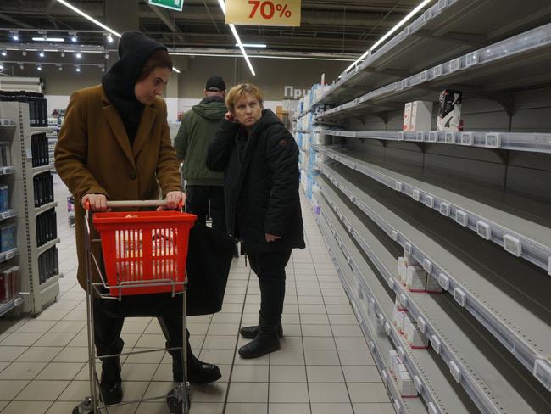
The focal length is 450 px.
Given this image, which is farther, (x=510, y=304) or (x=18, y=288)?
(x=18, y=288)

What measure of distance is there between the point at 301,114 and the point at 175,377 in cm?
954

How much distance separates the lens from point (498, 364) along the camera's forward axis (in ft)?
5.61

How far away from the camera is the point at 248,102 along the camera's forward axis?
9.01 ft

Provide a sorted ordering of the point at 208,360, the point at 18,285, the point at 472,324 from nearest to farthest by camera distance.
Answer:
the point at 472,324 → the point at 208,360 → the point at 18,285

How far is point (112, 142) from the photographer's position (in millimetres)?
2123

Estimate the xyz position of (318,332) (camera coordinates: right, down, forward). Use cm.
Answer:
(32, 95, 339)

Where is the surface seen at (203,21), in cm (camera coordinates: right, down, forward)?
(-246, -629, 1521)

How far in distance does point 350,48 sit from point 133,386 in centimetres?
1653

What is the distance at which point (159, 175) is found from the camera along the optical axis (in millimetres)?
2299

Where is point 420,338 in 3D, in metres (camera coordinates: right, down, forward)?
(0.73, 0.66, 2.26)

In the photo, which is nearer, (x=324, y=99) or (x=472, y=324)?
(x=472, y=324)

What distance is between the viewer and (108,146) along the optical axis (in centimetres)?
212

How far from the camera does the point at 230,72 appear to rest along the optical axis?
20203 millimetres

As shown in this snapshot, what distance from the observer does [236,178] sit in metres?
2.84

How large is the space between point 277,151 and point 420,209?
1223mm

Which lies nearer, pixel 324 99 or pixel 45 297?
pixel 45 297

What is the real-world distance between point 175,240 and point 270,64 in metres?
19.6

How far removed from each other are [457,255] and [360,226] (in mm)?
1734

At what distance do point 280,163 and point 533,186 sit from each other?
1362 millimetres

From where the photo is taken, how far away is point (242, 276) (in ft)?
15.5

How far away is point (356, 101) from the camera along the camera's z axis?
3.78m

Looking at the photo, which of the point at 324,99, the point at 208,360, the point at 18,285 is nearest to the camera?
the point at 208,360
